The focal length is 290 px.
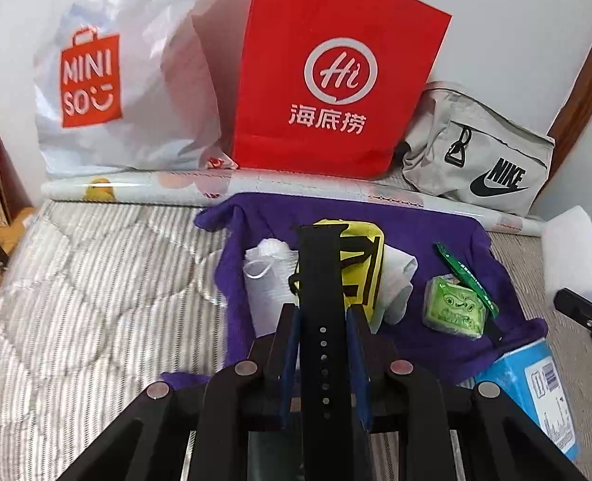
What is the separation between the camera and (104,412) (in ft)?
0.544

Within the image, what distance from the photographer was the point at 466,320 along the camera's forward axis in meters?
0.256

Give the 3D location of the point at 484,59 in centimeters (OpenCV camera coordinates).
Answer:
(33.3, -33.2, 36.3)

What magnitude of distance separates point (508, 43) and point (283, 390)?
618 mm

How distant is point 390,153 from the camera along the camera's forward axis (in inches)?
15.15

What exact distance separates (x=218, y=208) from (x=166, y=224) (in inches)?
2.75

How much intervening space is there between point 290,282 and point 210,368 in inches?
3.96

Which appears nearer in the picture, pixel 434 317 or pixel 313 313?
pixel 313 313

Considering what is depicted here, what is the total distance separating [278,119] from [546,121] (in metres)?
0.652

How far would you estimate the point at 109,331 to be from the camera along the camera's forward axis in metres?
0.212

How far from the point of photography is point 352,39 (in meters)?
0.255

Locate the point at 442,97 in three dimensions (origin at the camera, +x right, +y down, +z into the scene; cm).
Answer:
(20.6, -20.7, 33.9)

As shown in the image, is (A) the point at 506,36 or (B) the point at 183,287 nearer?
(B) the point at 183,287

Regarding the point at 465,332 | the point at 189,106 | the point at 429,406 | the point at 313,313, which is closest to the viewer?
the point at 429,406

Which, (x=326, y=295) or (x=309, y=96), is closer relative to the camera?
(x=326, y=295)

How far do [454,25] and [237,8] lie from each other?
0.342 metres

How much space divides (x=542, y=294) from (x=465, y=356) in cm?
25.6

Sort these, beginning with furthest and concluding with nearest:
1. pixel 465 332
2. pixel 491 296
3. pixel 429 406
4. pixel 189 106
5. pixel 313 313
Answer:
1. pixel 491 296
2. pixel 189 106
3. pixel 465 332
4. pixel 313 313
5. pixel 429 406

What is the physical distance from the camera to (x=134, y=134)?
0.829 ft

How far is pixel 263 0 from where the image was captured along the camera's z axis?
216mm

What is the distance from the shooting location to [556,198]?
19.96 inches

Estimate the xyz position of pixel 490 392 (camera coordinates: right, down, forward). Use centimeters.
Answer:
(5.2, 4.2, 5.8)

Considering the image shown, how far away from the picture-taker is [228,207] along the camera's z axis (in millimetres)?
282
